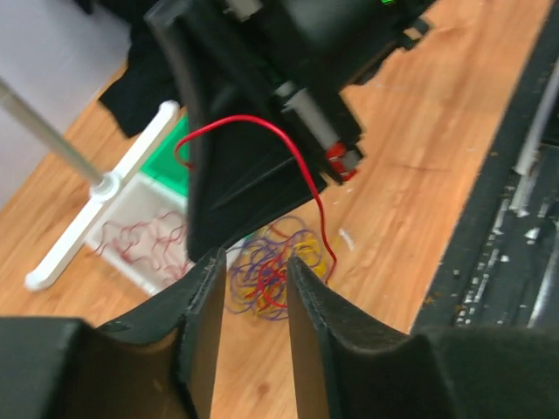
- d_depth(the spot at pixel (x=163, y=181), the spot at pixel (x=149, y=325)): 16.8 inches
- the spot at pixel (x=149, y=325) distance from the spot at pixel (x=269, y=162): 4.4 inches
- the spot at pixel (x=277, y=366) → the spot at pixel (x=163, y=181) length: 10.9 inches
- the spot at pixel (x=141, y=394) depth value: 2.1 inches
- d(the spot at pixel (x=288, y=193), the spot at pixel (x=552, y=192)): 16.6 inches
